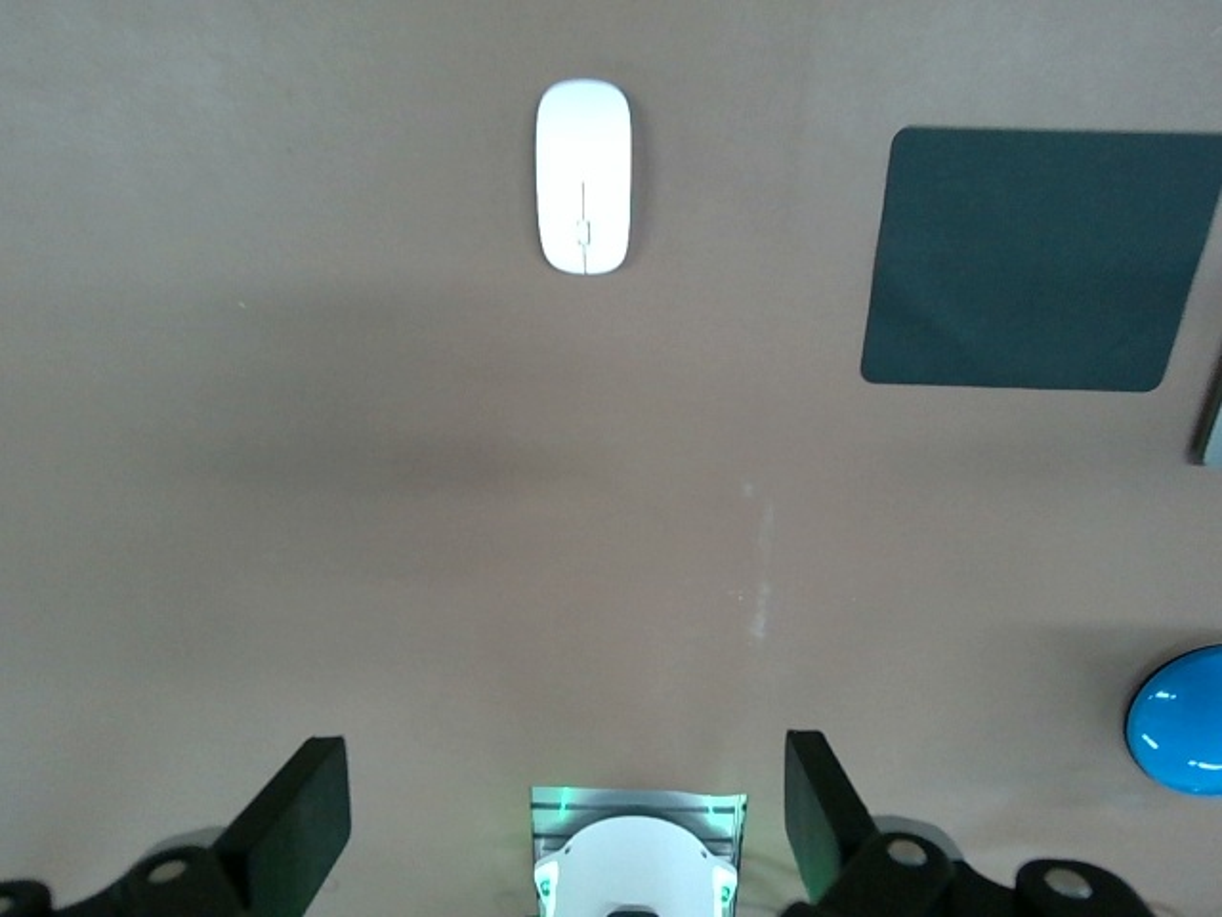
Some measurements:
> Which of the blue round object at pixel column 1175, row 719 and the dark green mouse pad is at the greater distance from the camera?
In this photo, of the blue round object at pixel column 1175, row 719 and the dark green mouse pad, the more distant one is the blue round object.
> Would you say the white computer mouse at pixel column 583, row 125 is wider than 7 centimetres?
No.
